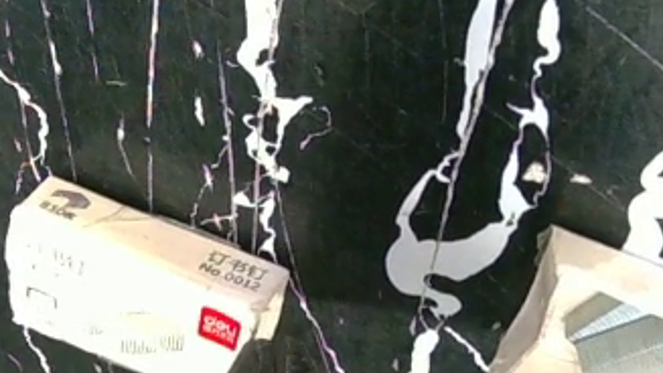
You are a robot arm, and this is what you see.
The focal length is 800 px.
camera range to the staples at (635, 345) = 13 cm.
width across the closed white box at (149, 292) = 3 cm.
